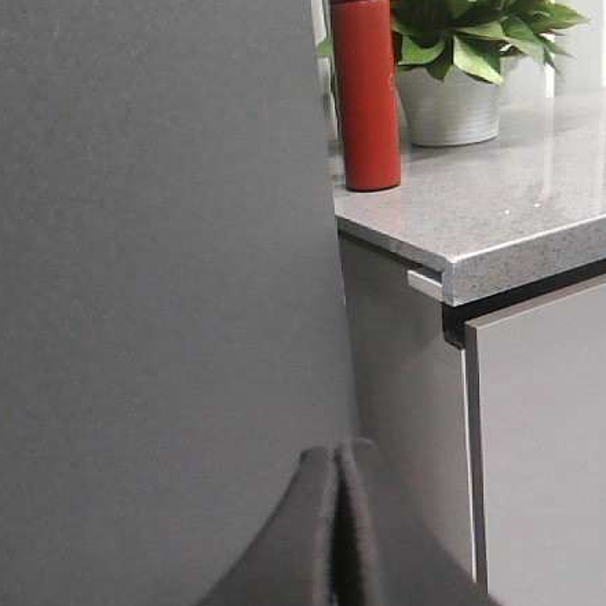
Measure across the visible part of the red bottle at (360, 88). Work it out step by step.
Actual size ≈ 6.6 cm
Edge pixels: (337, 90), (393, 86)
Size in pixels = √((393 - 337)² + (90 - 86)²) = 56 px
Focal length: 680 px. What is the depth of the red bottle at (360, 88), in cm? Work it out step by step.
Depth = focal length · actual size / size in pixels = 680 · 6.6 / 56 = 80.1 cm
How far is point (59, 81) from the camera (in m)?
0.382
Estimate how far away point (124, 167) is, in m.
0.415
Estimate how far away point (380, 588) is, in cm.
7.1
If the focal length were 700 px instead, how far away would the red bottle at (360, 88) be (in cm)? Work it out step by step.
Depth = focal length · actual size / size in pixels = 700 · 6.6 / 56 = 82.5 cm
